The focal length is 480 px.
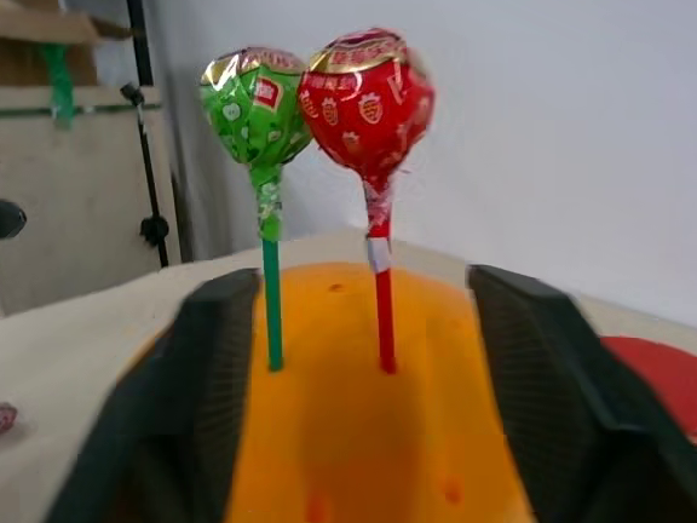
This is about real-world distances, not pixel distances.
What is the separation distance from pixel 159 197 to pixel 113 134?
0.498ft

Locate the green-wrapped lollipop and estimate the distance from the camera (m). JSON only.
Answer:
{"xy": [257, 108], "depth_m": 0.104}

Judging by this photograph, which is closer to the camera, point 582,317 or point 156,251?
point 582,317

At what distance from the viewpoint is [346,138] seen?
3.96 inches

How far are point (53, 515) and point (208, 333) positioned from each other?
28mm

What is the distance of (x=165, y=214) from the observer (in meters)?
1.028

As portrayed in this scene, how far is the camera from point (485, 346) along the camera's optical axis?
96mm

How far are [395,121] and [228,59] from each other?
42mm

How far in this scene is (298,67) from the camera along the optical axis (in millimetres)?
109

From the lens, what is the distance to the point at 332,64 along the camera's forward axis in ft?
0.332

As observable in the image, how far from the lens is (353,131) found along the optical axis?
99 mm

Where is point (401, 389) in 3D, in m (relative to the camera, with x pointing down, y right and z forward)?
(0.033, 0.014, 0.124)

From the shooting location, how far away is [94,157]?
928 millimetres

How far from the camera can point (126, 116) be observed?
3.073 feet

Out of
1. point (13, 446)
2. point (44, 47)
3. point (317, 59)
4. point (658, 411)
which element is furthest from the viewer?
point (44, 47)

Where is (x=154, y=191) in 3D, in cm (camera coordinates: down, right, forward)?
(-14.8, -41.1, 99.5)

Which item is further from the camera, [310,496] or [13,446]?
[13,446]

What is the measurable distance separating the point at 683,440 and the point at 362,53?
8.7 cm

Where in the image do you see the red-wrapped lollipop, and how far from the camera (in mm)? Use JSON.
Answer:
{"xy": [367, 95], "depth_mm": 96}
